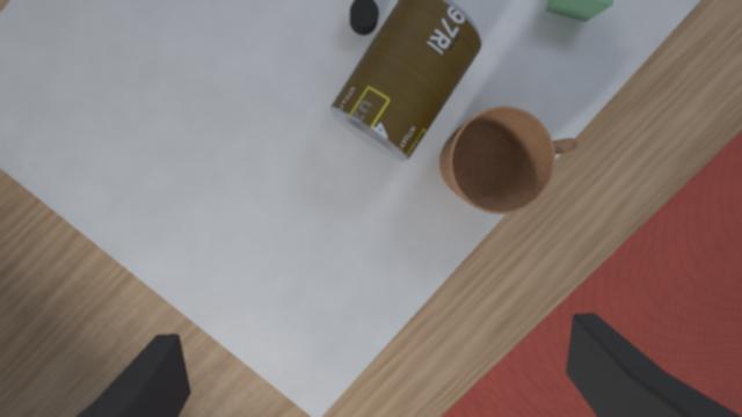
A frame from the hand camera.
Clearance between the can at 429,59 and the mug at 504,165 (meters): 0.018 meters
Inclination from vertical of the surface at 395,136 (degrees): 63 degrees
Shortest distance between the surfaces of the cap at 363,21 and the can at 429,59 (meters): 0.011 meters
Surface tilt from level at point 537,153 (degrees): 85 degrees
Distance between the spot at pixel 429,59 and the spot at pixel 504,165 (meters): 0.126 meters
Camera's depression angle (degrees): 84 degrees
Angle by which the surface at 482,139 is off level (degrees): 0 degrees
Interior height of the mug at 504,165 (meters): 0.058 meters
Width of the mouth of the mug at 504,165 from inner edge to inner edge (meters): 0.075 meters
